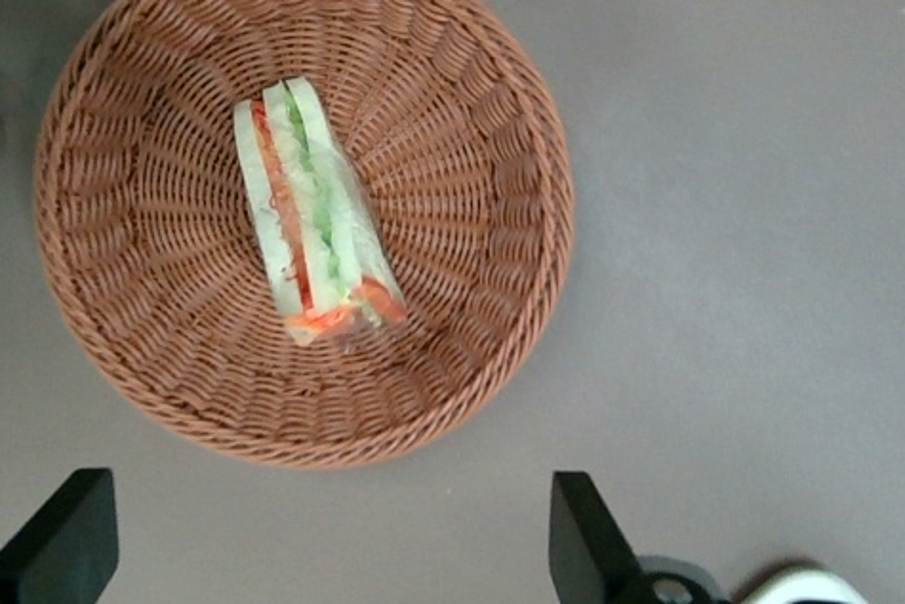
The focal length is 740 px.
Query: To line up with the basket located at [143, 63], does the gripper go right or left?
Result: left
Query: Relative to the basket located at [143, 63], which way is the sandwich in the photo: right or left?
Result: right
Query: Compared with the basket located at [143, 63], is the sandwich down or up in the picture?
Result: down
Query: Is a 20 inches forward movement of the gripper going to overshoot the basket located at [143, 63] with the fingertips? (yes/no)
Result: Yes
